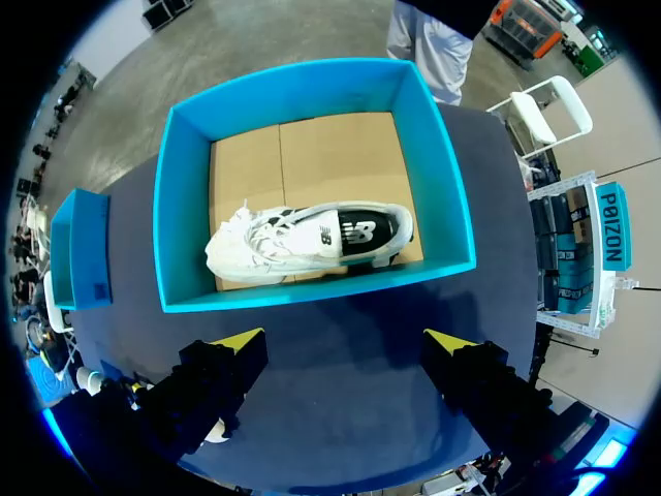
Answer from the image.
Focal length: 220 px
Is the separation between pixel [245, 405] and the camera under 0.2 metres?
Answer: no
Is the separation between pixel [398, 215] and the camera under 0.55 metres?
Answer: yes
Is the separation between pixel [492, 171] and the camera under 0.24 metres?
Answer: no
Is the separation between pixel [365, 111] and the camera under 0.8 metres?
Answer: yes
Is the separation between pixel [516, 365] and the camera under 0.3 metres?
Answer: no
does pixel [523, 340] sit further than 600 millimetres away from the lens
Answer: no
